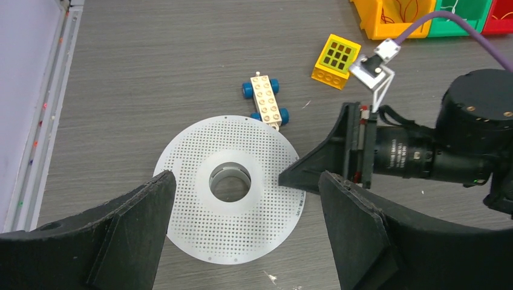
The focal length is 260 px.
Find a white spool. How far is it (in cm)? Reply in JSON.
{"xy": [227, 232], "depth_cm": 31.2}
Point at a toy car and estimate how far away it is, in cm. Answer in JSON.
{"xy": [261, 89], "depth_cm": 45.0}
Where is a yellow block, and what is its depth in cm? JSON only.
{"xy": [340, 51], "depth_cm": 49.3}
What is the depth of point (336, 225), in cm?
12.3
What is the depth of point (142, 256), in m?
0.101
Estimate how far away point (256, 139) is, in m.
0.368
